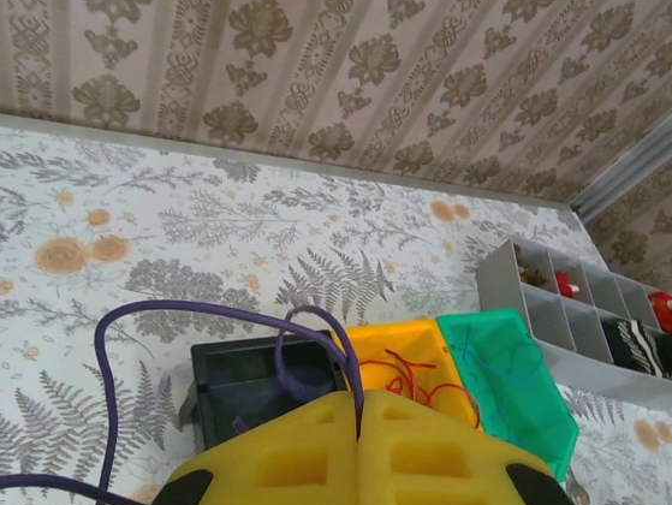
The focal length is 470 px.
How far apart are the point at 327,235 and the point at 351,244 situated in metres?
0.033

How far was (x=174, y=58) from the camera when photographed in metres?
0.507

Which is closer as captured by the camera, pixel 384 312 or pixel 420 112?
pixel 384 312

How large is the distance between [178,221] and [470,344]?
0.366 m

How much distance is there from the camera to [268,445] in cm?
7.2

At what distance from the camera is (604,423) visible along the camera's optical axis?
595 mm

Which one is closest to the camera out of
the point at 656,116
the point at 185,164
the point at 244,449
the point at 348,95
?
the point at 244,449

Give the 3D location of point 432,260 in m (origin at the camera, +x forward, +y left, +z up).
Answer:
(0.639, -0.132, -0.011)

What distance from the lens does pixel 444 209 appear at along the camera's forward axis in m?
0.714

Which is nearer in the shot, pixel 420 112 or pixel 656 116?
pixel 420 112

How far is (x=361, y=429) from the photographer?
75 mm

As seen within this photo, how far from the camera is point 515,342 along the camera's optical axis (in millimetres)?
521

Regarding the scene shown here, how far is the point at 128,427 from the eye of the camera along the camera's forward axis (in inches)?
14.95

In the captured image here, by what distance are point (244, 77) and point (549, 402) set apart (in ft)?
1.620

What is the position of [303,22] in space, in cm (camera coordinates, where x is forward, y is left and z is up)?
(50.1, 3.5, 24.9)

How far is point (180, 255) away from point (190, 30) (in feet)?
0.769

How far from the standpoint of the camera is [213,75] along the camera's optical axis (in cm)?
53.4

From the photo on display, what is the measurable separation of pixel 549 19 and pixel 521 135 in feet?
0.657

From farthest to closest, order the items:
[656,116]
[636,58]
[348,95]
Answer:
[656,116] → [636,58] → [348,95]

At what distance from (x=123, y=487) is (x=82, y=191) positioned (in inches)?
11.34

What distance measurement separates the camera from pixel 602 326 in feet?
1.953

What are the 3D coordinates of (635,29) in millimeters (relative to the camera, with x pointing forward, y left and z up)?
(593, -394, 293)

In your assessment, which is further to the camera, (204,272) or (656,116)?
(656,116)
